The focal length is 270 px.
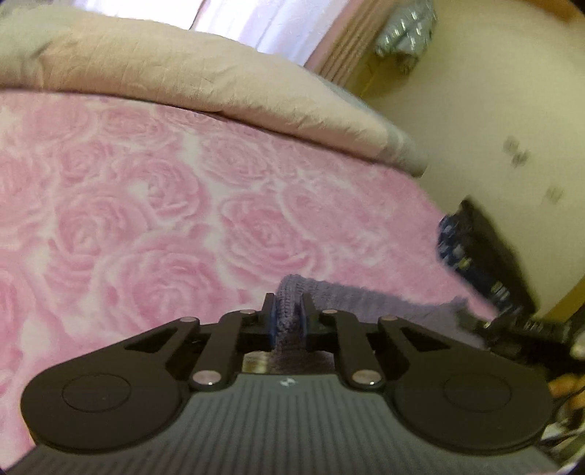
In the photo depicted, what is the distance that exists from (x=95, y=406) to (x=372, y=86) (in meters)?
2.407

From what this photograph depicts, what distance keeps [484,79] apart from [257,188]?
1912mm

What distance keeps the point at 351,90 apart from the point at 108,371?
2.320 meters

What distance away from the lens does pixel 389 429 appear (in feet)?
0.133

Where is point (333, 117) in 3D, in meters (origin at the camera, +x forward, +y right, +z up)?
(0.617, 0.113, 0.276)

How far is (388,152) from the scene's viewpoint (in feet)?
2.592

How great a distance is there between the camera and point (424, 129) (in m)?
1.685

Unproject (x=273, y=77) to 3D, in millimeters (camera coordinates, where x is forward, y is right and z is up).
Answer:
(550, -32, 348)

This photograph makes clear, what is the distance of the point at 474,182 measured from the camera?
1388mm

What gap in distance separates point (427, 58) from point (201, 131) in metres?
2.084

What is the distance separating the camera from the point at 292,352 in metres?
0.132

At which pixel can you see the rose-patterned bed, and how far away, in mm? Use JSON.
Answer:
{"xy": [146, 219], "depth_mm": 227}

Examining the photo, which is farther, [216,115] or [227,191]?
[216,115]

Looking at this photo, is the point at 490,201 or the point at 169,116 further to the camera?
the point at 490,201

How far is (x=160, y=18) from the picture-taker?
1.052 metres

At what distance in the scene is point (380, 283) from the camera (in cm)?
33.2

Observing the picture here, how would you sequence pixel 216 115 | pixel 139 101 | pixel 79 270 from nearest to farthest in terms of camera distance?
pixel 79 270 < pixel 139 101 < pixel 216 115

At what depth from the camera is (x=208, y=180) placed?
320 mm
